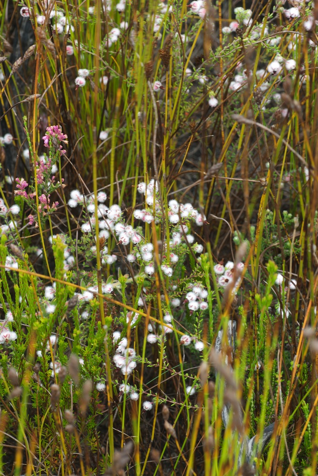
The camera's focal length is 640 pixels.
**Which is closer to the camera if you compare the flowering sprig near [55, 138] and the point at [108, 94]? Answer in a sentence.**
I'd say the flowering sprig near [55, 138].

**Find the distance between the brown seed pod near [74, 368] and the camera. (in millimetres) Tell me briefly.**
Roughly 353 mm.

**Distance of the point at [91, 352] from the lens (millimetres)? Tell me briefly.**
Maybe 477 mm.

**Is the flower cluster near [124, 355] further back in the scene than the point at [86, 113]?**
No.

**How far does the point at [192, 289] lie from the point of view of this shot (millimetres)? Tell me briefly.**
Close to 564 mm.

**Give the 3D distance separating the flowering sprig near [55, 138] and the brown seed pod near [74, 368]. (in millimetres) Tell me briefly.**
Just about 232 mm.

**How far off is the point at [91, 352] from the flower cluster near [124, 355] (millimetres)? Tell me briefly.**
Around 46 mm, point to point.

